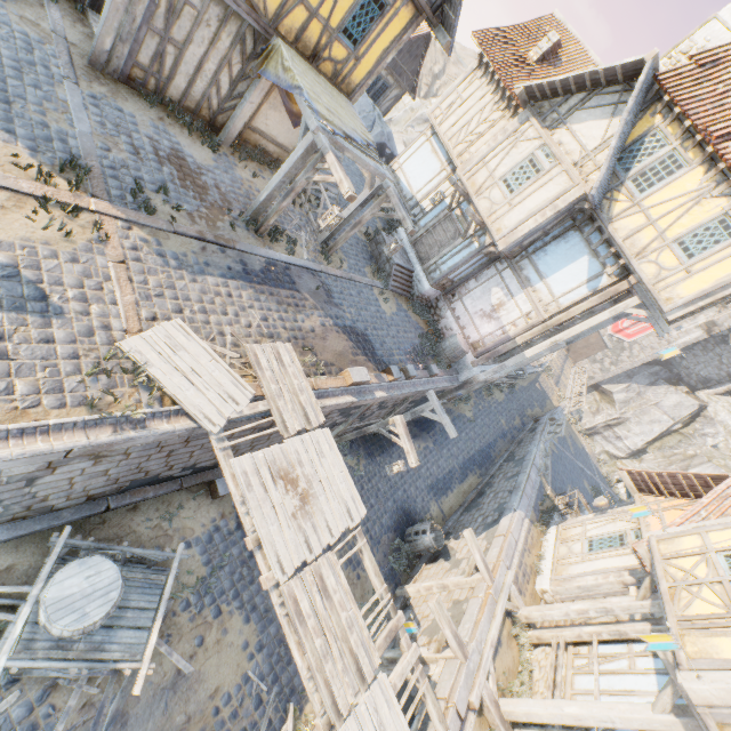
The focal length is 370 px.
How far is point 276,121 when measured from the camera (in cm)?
1107

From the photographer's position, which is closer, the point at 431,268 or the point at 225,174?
the point at 225,174

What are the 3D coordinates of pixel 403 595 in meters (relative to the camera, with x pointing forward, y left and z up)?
(11.63, -1.22, -7.33)

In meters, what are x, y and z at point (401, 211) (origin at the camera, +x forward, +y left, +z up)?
(10.16, -1.00, 4.27)

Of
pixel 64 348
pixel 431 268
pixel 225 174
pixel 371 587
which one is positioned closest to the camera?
pixel 64 348

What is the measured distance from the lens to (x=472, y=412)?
20188 millimetres

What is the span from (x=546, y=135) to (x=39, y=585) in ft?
56.7

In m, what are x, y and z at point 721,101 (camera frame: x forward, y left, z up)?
(10.59, -10.30, 7.66)

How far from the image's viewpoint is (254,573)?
8.91m

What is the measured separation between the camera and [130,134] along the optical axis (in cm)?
812

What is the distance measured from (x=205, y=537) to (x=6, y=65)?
10.0 meters

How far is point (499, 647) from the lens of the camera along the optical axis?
9.17 metres

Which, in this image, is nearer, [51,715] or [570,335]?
[51,715]

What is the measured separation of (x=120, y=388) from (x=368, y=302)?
8.52 meters

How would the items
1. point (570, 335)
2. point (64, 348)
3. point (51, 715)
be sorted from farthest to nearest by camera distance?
1. point (570, 335)
2. point (51, 715)
3. point (64, 348)

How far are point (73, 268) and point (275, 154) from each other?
8.47 m

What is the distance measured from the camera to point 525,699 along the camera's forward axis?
770 centimetres

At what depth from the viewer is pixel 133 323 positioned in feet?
20.0

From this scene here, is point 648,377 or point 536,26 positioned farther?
point 648,377

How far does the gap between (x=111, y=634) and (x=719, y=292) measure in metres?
16.2

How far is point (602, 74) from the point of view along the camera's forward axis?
443 inches

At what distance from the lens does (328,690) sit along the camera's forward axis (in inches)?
212

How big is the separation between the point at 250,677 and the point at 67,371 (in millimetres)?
7371
